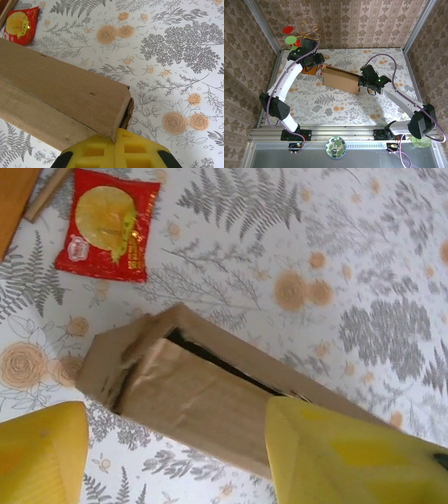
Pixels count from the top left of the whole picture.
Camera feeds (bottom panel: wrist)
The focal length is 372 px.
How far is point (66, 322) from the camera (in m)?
0.338
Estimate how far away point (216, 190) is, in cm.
40.8
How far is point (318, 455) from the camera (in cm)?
6.3
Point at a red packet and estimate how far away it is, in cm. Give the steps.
Location: (106, 224)
Edge pixels: (99, 277), (117, 179)
Apparent size = √((117 − 99)² + (277 − 179)²) = 100 px
Physical size ≈ 9.7 cm
Depth = focal length × physical size ÷ apparent size = 372 × 9.7 ÷ 100 = 36.1 cm
